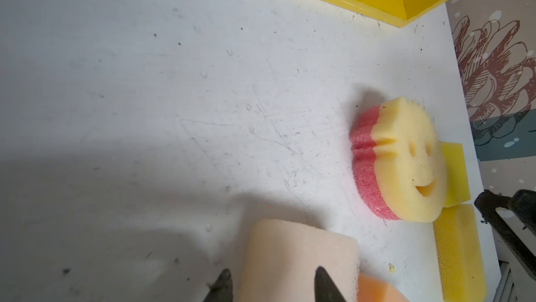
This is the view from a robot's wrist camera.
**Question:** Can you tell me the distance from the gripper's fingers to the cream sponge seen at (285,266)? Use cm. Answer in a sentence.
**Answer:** The separation between the fingertips and the cream sponge seen at (285,266) measures 1.5 cm.

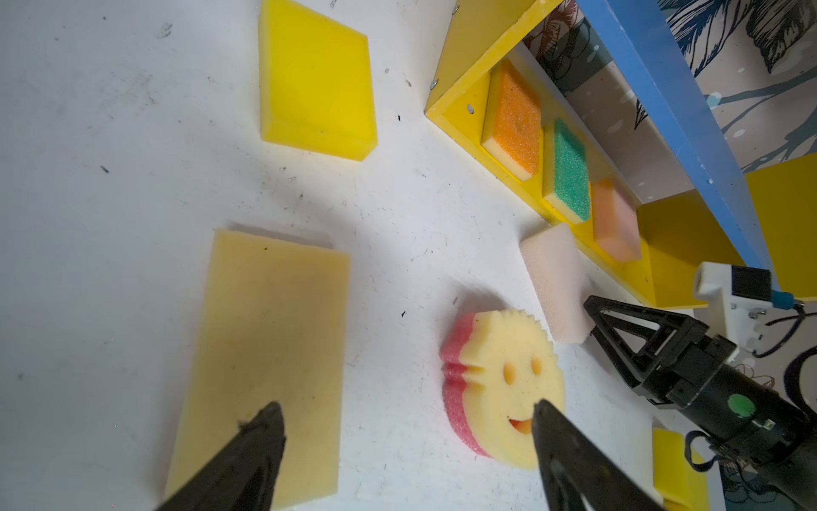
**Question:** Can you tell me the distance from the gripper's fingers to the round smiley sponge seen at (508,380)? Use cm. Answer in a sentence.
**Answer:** The separation between the fingertips and the round smiley sponge seen at (508,380) measures 14.5 cm.

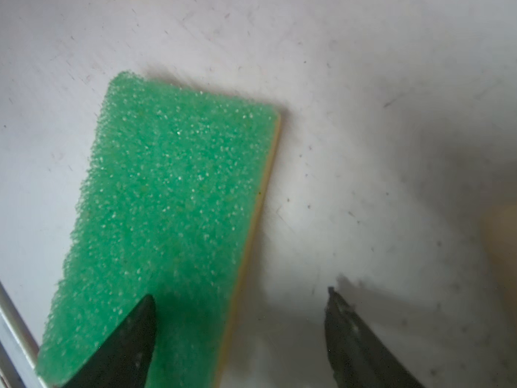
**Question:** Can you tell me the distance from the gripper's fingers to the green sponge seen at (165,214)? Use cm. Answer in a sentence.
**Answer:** The separation between the fingertips and the green sponge seen at (165,214) measures 4.3 cm.

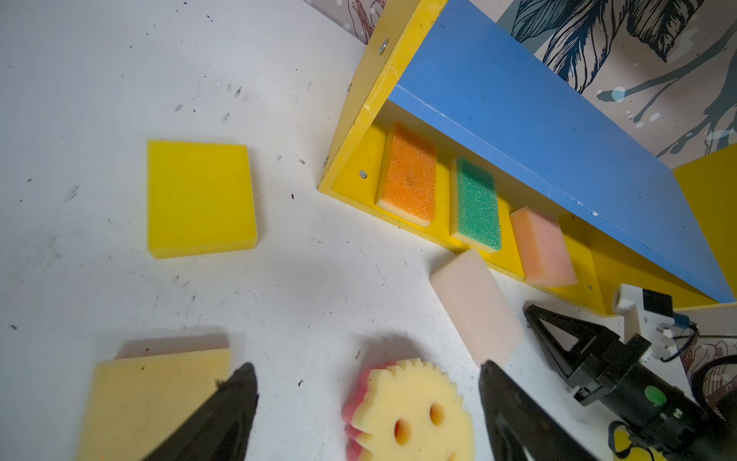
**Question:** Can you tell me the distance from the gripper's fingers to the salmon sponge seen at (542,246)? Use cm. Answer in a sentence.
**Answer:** The separation between the fingertips and the salmon sponge seen at (542,246) measures 36.5 cm.

